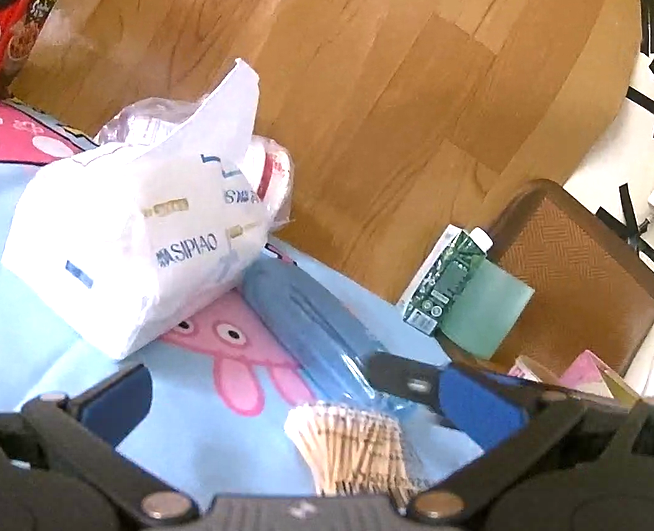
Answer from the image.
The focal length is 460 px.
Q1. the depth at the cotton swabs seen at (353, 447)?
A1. 7.4 inches

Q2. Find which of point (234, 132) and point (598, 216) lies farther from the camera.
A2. Point (598, 216)

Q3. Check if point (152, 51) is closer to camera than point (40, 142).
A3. No

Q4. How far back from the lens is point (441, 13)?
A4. 17.6 inches

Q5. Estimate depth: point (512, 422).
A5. 4.0 inches

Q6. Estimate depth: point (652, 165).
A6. 20.8 inches

